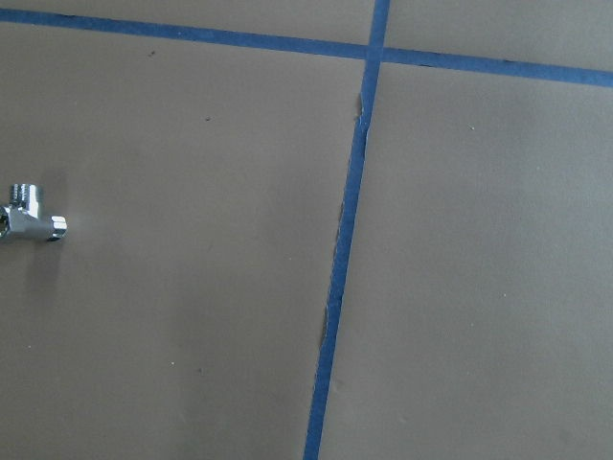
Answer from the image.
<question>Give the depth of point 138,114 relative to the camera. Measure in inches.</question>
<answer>roughly 12.7 in</answer>
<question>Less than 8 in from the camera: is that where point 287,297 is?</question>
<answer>no</answer>
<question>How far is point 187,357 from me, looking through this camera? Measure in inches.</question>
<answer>roughly 12.4 in</answer>
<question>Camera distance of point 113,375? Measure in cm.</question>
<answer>roughly 32.0 cm</answer>
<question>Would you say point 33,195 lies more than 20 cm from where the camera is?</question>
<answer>yes</answer>
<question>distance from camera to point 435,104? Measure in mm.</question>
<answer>roughly 302 mm</answer>
